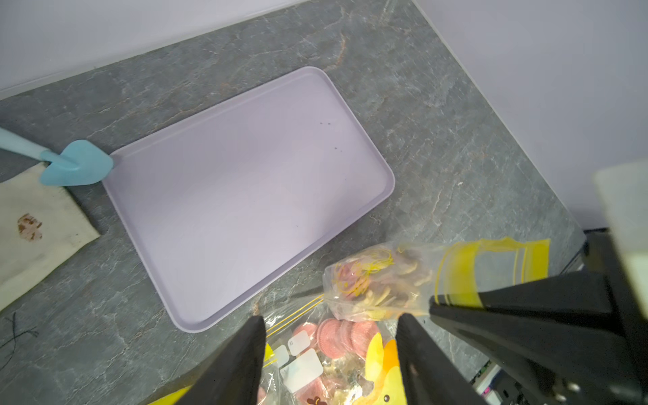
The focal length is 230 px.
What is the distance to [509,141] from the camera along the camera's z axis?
484 mm

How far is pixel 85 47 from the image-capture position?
0.357 m

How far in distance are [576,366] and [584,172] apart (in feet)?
1.841

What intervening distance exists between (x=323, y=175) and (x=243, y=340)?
318 mm

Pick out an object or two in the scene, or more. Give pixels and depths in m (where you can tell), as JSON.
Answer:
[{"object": "blue spatula", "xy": [75, 163], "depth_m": 0.316}, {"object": "bag", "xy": [386, 281]}]

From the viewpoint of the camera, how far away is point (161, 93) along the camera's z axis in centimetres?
37.1

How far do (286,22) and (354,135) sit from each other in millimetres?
261

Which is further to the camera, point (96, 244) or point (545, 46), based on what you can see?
point (545, 46)

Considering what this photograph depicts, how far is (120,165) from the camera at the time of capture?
32.9 cm

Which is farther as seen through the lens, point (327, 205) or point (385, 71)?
point (385, 71)

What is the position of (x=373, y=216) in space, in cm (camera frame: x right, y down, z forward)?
(7.8, 2.6, 38.5)

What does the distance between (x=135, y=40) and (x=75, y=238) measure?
310 millimetres

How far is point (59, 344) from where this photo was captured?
0.898ft

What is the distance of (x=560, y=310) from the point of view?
9.1 centimetres

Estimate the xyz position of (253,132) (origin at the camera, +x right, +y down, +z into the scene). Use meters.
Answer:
(-0.122, -0.105, 0.379)

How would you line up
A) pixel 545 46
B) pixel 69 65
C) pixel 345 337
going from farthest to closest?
pixel 545 46 → pixel 69 65 → pixel 345 337

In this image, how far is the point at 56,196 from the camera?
0.303 m

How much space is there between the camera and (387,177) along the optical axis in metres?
0.403
